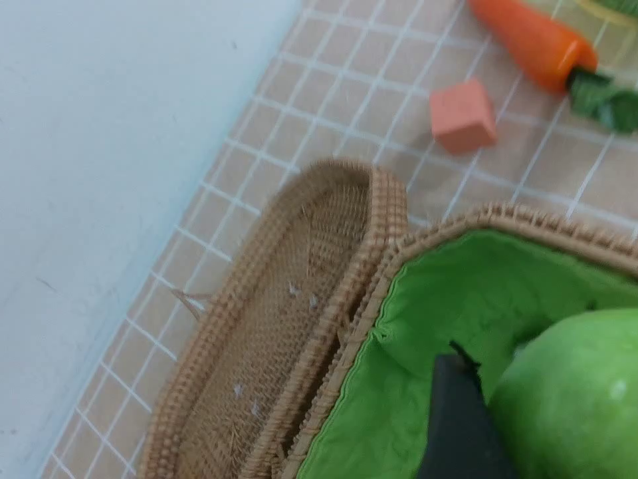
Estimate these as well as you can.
I want to know how far the surface at (x=506, y=140) is from the gourd @ (x=629, y=399). Answer in a sentence.
I get 35.7 cm.
I want to know how far the surface at (x=359, y=232) is from the surface at (x=468, y=263). Answer in a sentence.
I get 13.6 cm.
I want to know how far the surface at (x=195, y=108) is from the surface at (x=39, y=328). Answer in a sentence.
I get 24.4 cm.
I want to know how far the surface at (x=0, y=259) is from the surface at (x=484, y=126). Answer in a sentence.
I get 39.6 cm.
which one closer to camera, the gourd @ (x=629, y=399) or the surface at (x=0, y=259)? Tell me briefly.
The gourd @ (x=629, y=399), by the look of it.
Estimate the camera's range to the surface at (x=359, y=232). Answer in a sentence.
The surface at (x=359, y=232) sits about 41.2 cm away.
Of the surface at (x=506, y=140) and the surface at (x=195, y=108), which sits deeper in the scene? Tell me briefly.
The surface at (x=195, y=108).
